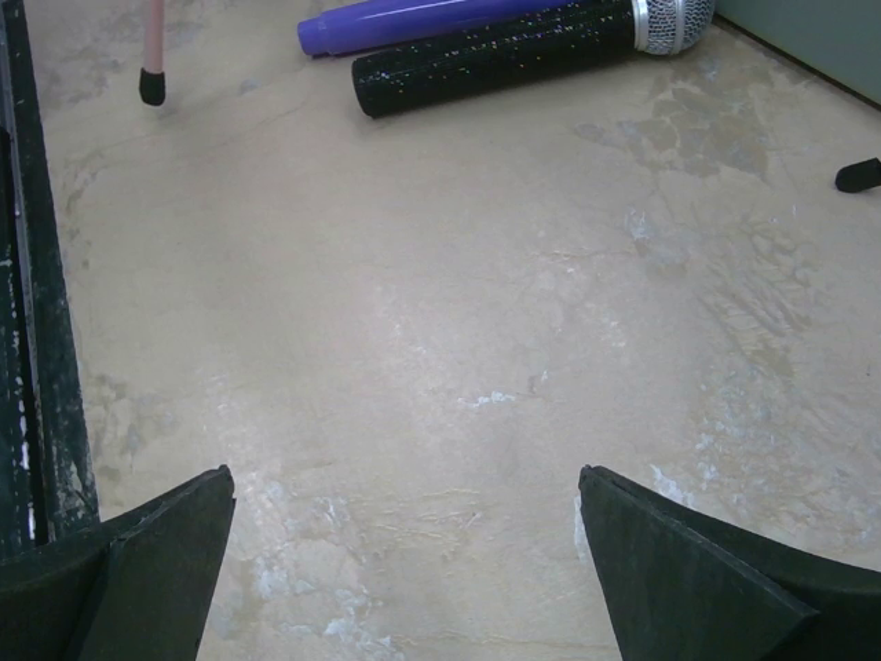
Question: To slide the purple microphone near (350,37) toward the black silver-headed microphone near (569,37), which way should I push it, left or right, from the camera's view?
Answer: right

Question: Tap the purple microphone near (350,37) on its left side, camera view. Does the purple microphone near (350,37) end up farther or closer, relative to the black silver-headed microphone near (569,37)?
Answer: closer

